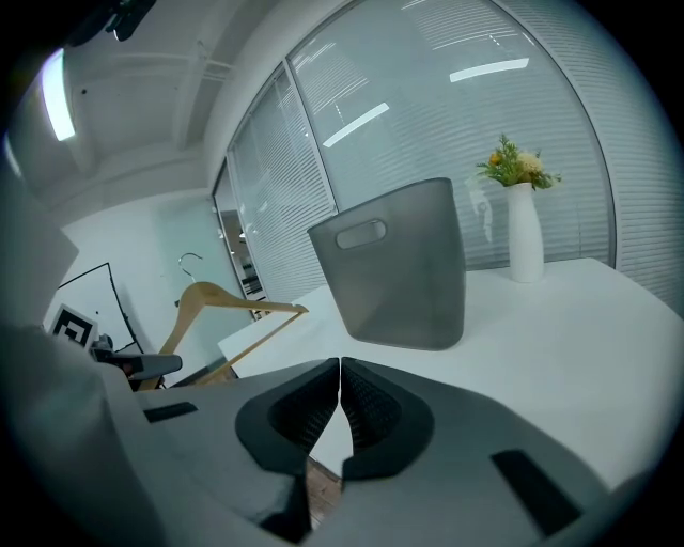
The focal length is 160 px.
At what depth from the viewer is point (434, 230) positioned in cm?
16.6

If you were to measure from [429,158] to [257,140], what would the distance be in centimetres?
124.6

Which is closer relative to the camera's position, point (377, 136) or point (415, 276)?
point (415, 276)

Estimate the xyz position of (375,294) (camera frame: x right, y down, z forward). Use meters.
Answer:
(0.053, 0.029, 0.245)

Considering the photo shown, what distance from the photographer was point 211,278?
6.020 ft

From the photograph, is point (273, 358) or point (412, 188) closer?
point (412, 188)

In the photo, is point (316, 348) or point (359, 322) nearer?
point (359, 322)

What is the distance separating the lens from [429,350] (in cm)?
23.0

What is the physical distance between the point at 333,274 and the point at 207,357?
246.5cm

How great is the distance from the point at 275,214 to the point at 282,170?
30.0cm

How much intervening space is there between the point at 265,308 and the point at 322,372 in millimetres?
276

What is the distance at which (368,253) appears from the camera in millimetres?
223

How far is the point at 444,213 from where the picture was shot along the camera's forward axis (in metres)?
0.158

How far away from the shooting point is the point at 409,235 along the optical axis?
0.181m

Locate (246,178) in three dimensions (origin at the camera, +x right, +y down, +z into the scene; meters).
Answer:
(-0.825, -0.841, 1.167)

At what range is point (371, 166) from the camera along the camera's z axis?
22.69 inches

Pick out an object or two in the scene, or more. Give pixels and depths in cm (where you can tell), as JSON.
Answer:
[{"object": "container", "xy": [398, 277], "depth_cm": 21.1}, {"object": "hanger", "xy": [205, 293]}]

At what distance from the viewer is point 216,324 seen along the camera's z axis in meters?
1.809
